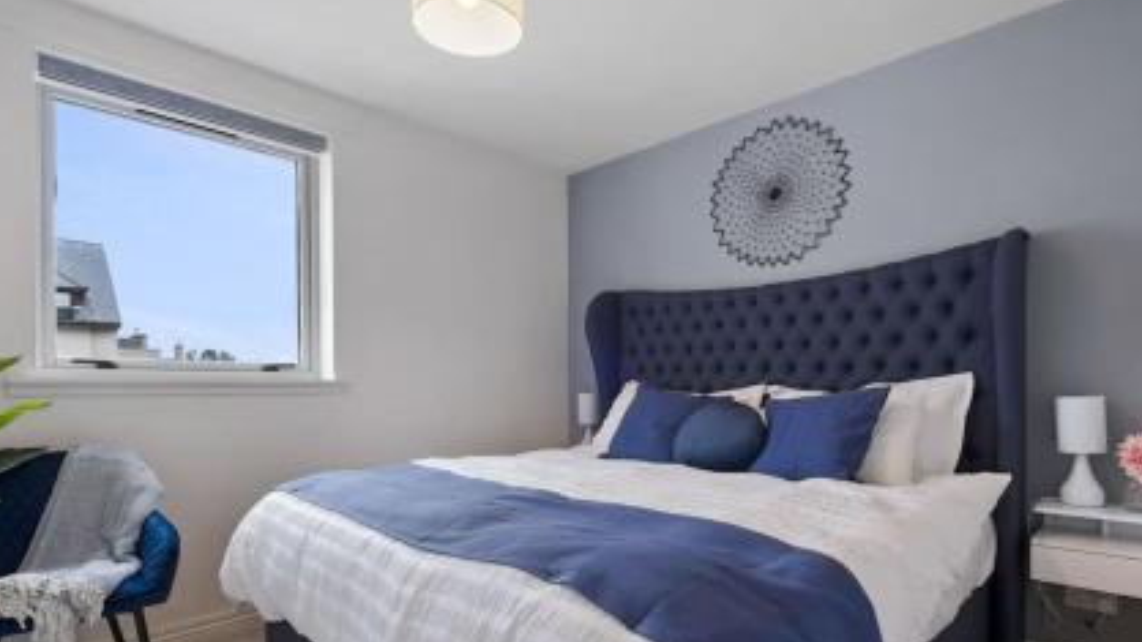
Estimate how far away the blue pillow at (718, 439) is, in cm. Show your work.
Edge pixels: (675, 434), (765, 434)
Real size ≈ 37.6 cm
Size in the image = 765 − 675 = 90 px
Focal length ≈ 630 px
Distance = focal length × real size ÷ size in the image = 630 × 37.6 ÷ 90 = 263.2 cm
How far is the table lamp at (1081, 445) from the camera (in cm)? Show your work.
Edge pixels: (1079, 395), (1084, 507)
Real size ≈ 38.0 cm
Size in the image = √((1084 − 1079)² + (507 − 395)²) = 112 px
Distance = focal length × real size ÷ size in the image = 630 × 38.0 ÷ 112 = 213.8 cm
